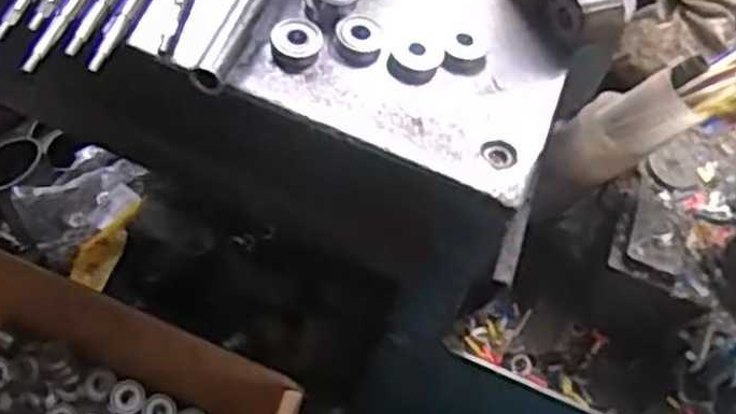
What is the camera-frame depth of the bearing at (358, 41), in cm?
51.6
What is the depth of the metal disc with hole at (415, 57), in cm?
51.1
